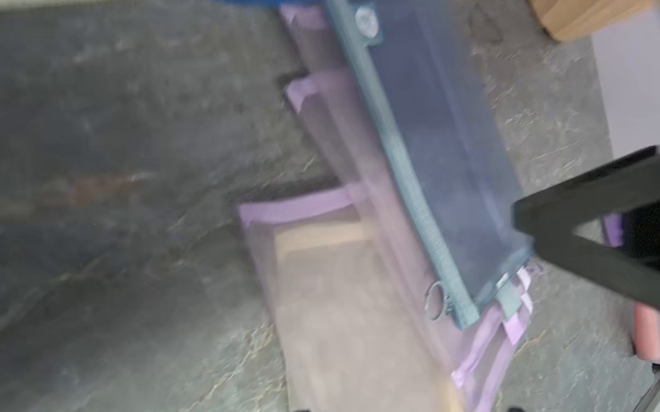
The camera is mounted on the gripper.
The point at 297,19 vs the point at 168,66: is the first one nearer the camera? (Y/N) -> N
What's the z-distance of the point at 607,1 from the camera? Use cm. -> 29.0
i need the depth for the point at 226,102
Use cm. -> 19.3
